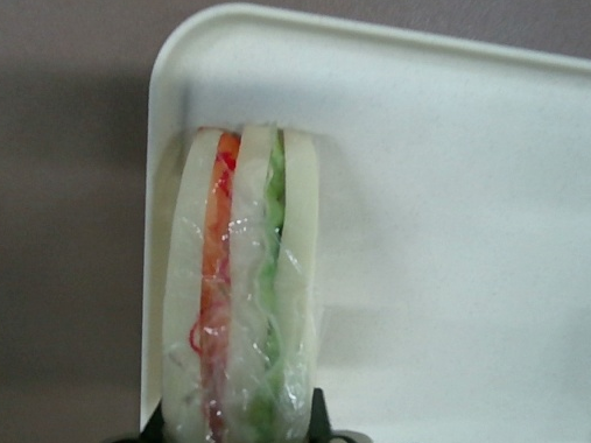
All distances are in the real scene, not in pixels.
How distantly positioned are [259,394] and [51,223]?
0.13 meters

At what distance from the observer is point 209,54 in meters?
0.17

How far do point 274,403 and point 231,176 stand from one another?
0.07m

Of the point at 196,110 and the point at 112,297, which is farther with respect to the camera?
the point at 112,297

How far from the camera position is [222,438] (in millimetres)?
118

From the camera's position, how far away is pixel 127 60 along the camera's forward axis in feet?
0.57

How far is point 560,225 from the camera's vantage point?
0.645 ft

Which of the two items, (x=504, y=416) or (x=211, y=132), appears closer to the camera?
(x=211, y=132)

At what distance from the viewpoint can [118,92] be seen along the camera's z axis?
178mm

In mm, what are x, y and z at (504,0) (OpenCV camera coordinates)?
(79, -84, 171)

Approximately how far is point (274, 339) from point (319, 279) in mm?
80

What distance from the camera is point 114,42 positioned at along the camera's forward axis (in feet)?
0.57

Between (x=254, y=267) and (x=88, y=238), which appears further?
(x=88, y=238)

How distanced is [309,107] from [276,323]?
9.1 cm

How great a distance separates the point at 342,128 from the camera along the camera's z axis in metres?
0.18

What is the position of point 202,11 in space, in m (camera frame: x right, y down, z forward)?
(-0.034, -0.077, 0.168)

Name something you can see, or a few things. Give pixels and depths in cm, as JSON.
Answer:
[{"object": "sandwich", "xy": [238, 295], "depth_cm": 12.7}, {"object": "cream tray", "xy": [454, 180], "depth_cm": 19.0}]

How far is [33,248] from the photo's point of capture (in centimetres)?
19.6
